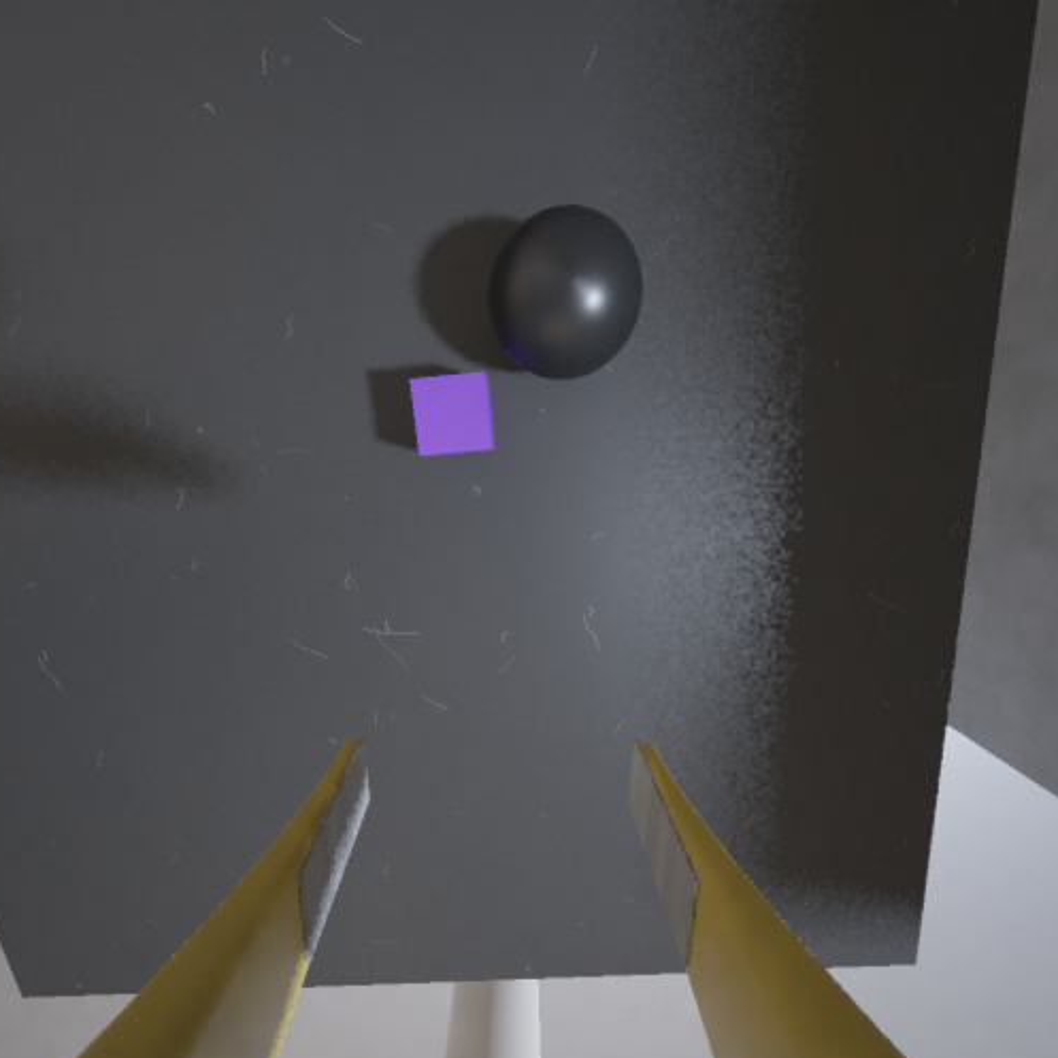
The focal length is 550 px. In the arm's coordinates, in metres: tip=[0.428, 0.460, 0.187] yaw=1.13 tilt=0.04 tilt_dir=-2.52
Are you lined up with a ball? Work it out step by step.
Ball: pixel (565, 292)
Spot straight below the gripper: (513, 557)
Offset right in the picture ≈ 0.019 m
Offset up in the picture ≈ 0.116 m
Picture right, in the arm's axes = (cos(yaw), sin(yaw)) = (cos(1.13), sin(1.13)) = (0.427, 0.904)
Picture up, in the arm's axes = (-sin(yaw), cos(yaw)) = (-0.904, 0.427)
Move = offset right · picture right + offset up · picture up = 0.019 · (0.427, 0.904) + 0.116 · (-0.904, 0.427) = (-0.097, 0.067) m
Goal = tip + move = (0.428, 0.460) + (-0.097, 0.067) = (0.331, 0.527) m
Distance to move = √((-0.097)² + 0.067²) = 0.118 m
Lined up (within 0.02 m)? 0.118 ≥ 0.02, so no
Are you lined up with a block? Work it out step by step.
Block: pixel (452, 414)
Spot straight below the gripper: (513, 557)
Offset right in the picture ≈ -0.029 m
Offset up in the picture ≈ 0.074 m
Picture right, in the arm's axes = (cos(yaw), sin(yaw)) = (cos(1.13), sin(1.13)) = (0.427, 0.904)
Picture up, in the arm's axes = (-sin(yaw), cos(yaw)) = (-0.904, 0.427)
Move = offset right · picture right + offset up · picture up = -0.029 · (0.427, 0.904) + 0.074 · (-0.904, 0.427) = (-0.079, 0.005) m
Goal = tip + move = (0.428, 0.460) + (-0.079, 0.005) = (0.349, 0.465) m
Distance to move = √((-0.079)² + 0.005²) = 0.079 m
Lined up (within 0.02 m)? 0.079 ≥ 0.02, so no
